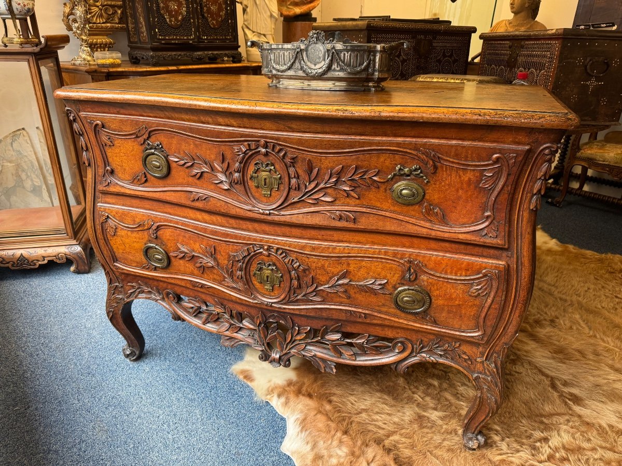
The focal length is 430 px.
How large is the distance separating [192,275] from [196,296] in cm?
9

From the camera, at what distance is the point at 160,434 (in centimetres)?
142

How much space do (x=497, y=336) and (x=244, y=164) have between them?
31.2 inches

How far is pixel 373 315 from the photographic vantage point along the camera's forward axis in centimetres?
120

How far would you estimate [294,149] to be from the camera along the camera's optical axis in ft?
3.46

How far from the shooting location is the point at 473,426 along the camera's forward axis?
4.26 feet

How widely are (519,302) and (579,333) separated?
112 centimetres

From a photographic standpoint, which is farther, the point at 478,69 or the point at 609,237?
the point at 478,69

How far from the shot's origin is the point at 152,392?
1576 millimetres

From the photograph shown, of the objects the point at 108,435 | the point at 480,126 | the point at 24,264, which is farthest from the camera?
the point at 24,264

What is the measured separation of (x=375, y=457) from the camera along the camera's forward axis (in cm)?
132

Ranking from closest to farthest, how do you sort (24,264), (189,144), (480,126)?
(480,126), (189,144), (24,264)

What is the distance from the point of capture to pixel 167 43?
102 inches

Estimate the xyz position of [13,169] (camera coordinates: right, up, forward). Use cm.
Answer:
(-160, 34, 230)

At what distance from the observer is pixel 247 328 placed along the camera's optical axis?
1358 millimetres

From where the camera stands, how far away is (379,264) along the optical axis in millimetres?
1119

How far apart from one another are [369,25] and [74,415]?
9.75 feet

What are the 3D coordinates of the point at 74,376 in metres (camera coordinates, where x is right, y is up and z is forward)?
(-0.91, -0.55, 1.64)

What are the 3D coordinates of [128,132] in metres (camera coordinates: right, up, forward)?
(-0.52, 0.29, 1.21)

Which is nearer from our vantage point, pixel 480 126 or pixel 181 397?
pixel 480 126

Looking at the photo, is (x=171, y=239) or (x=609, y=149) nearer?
(x=171, y=239)

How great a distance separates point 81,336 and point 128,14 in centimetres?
193

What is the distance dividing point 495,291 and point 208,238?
0.79 m
